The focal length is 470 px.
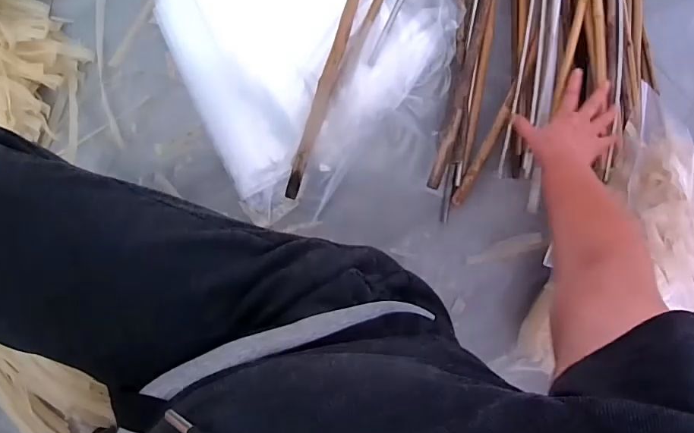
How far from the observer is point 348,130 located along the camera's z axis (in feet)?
2.182

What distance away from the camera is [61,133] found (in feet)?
2.221

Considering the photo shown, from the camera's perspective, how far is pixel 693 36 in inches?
27.87

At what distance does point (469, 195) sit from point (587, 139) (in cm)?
21.7

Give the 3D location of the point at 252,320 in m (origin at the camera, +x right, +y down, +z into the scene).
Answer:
(-0.070, 0.079, 0.338)

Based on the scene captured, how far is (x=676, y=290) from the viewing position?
1.615ft

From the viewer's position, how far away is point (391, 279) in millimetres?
395

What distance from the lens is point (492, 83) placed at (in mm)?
715

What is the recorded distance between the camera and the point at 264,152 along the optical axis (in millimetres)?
682

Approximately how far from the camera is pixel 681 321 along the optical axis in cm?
16.2

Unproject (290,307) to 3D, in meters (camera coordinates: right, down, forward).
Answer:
(-0.042, 0.069, 0.345)

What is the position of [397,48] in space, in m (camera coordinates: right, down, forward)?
(0.074, -0.247, 0.651)

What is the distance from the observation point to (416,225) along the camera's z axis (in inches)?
28.36
